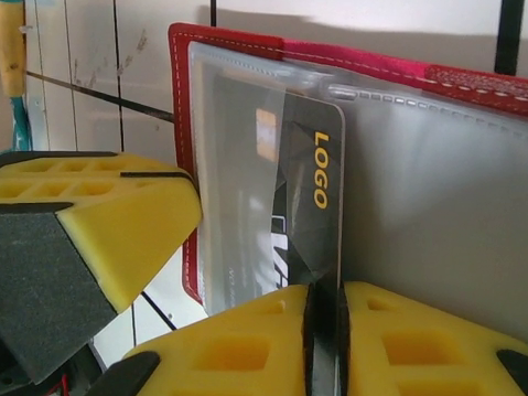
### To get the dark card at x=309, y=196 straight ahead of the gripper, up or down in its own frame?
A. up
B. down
A.

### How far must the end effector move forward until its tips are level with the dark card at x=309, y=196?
1.1 cm

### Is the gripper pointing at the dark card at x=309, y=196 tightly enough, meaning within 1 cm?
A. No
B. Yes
A.

